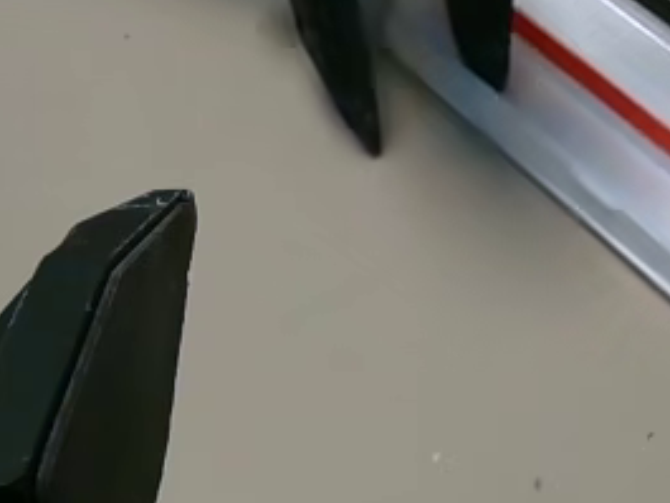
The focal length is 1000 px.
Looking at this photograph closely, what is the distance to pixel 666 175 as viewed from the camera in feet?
1.007

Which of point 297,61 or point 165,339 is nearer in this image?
point 165,339

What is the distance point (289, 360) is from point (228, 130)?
7.9 centimetres

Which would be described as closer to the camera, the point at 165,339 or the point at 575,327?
the point at 165,339

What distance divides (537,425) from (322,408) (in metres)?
0.056

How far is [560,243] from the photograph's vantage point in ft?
0.957

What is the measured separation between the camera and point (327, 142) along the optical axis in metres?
0.304

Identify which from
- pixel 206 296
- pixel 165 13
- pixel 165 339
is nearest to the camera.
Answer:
pixel 165 339

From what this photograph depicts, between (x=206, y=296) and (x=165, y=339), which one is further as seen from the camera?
(x=206, y=296)

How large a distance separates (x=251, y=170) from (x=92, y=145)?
4.8 cm

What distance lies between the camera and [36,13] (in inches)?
12.80

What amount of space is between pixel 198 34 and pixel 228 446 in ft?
0.464

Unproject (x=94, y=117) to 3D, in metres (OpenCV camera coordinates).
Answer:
(-0.072, -0.041, 0.304)

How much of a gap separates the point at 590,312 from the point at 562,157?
55mm

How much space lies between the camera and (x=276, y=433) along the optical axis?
253 millimetres

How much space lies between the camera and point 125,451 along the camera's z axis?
9.8 cm

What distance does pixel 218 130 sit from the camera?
0.997ft

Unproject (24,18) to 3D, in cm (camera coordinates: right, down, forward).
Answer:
(-10.0, -7.5, 32.3)

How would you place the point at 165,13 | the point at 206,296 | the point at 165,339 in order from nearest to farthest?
the point at 165,339 < the point at 206,296 < the point at 165,13

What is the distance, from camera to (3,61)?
314mm

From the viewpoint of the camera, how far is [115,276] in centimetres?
9.7

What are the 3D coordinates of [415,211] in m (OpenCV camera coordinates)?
(0.024, -0.012, 0.293)

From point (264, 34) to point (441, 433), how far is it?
0.479ft
